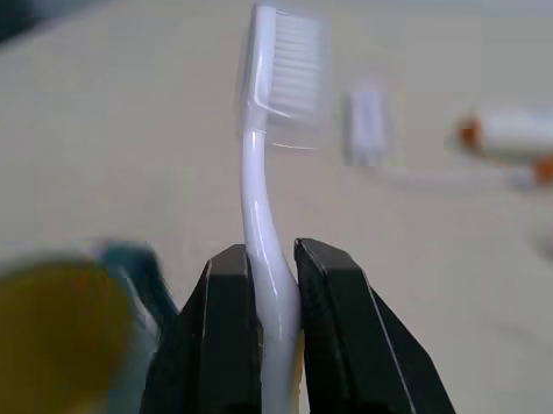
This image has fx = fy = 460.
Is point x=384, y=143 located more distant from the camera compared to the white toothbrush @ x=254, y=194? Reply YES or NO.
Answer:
YES
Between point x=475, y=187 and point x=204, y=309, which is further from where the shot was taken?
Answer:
Point x=475, y=187
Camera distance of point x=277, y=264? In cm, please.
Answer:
About 9.2 centimetres
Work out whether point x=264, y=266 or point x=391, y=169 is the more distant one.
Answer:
Point x=391, y=169
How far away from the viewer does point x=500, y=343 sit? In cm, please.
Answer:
About 23.0 centimetres
